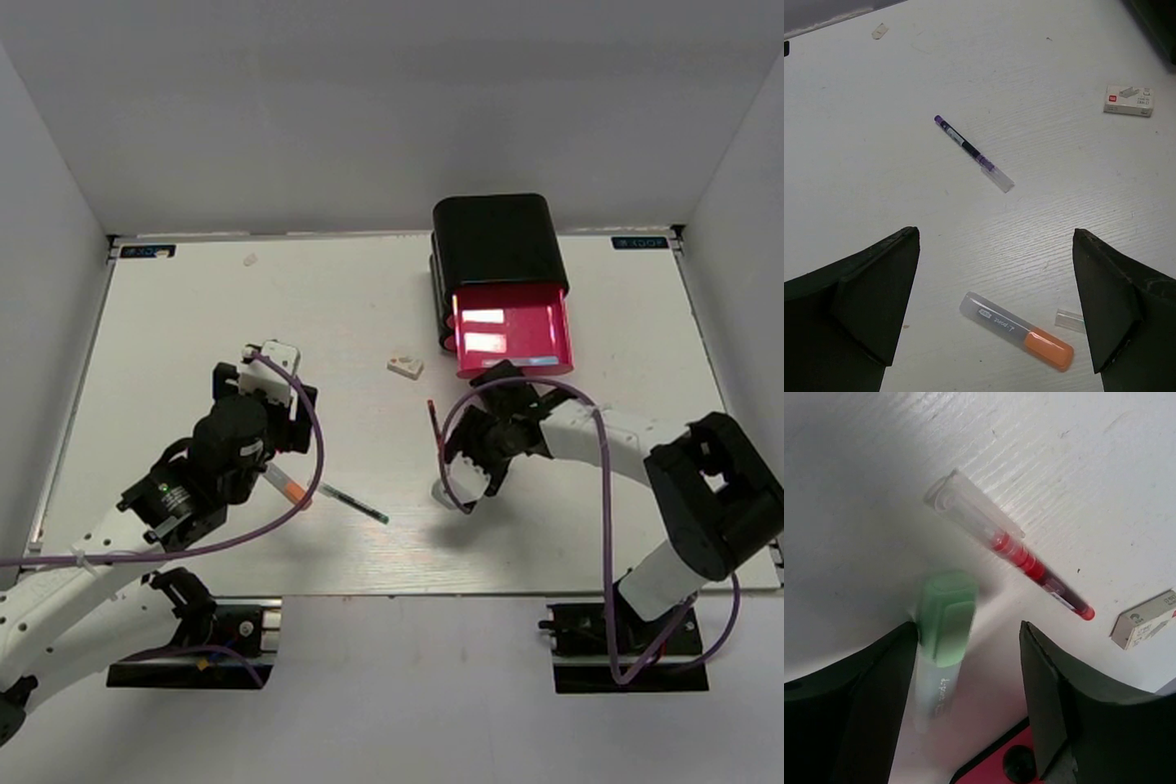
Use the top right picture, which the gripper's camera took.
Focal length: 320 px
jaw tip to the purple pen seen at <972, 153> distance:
256 millimeters
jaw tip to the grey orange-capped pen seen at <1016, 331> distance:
199 millimeters
